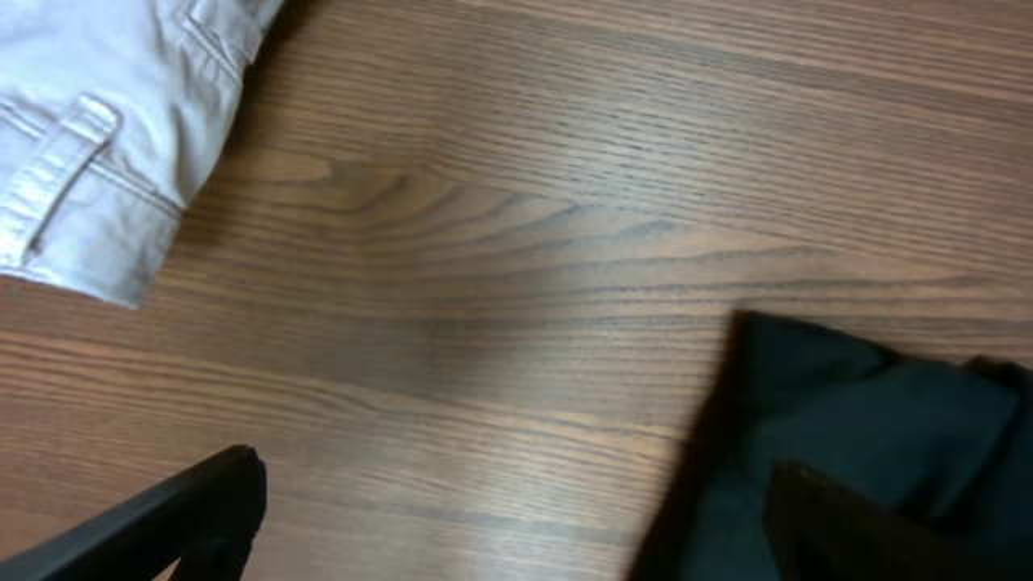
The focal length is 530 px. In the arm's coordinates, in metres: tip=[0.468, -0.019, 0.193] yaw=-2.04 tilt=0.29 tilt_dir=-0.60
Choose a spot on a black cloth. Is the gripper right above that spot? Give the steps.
Black cloth: at (912, 426)
Spot straight below the gripper: (504, 291)
Gap right in the image ~ 0.215 m
Gap up in the image ~ -0.066 m
Image right, in the arm's axes = (cos(yaw), sin(yaw)) = (cos(-2.04), sin(-2.04)) = (-0.452, -0.892)
Image up, in the arm's axes = (-sin(yaw), cos(yaw)) = (0.892, -0.452)
Move = gap right * image right + gap up * image up = 0.215 * (-0.452, -0.892) + (-0.066) * (0.892, -0.452) = (-0.156, -0.162) m
Goal = tip + move = (0.468, -0.019) + (-0.156, -0.162) = (0.312, -0.181) m
Distance to move = sqrt((-0.156)**2 + (-0.162)**2) = 0.225 m
Lined up (within 0.02 m)? 0.225 >= 0.02, so no
